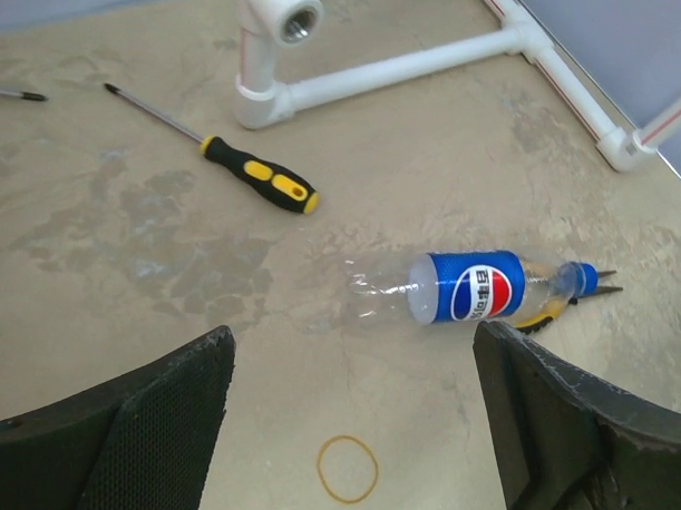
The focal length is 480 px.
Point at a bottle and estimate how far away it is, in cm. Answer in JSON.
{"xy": [431, 287], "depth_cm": 35.6}
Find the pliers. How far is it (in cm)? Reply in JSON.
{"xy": [536, 323], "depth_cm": 42.2}
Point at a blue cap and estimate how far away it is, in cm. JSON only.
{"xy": [586, 273], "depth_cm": 42.5}
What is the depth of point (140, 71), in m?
0.41
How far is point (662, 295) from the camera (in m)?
0.50
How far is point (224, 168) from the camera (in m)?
0.40
